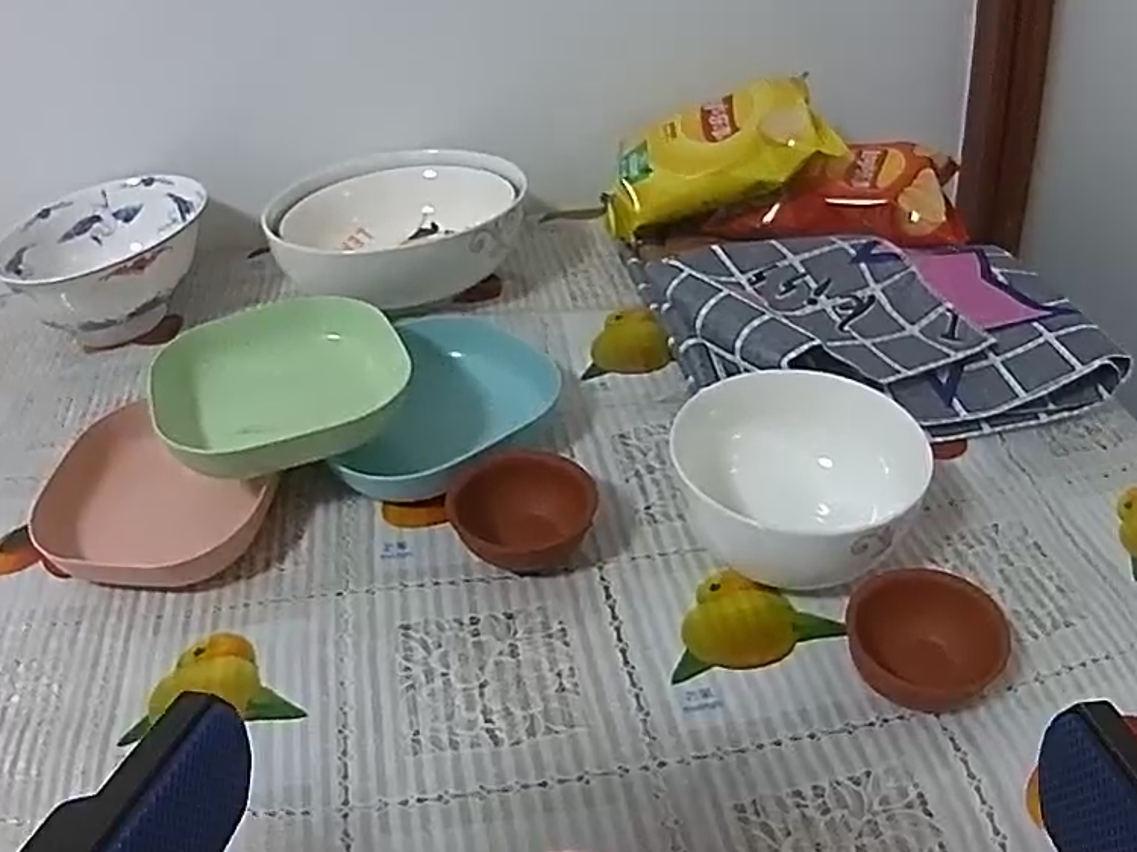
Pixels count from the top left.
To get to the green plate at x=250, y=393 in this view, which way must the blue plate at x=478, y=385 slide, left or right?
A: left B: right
A
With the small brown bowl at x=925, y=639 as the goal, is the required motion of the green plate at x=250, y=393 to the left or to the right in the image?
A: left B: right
B
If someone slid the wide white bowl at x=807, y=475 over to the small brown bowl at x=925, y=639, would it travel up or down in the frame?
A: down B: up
A
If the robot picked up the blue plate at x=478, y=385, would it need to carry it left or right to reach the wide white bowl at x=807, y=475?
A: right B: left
A
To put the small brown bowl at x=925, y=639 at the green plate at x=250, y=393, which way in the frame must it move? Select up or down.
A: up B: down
A
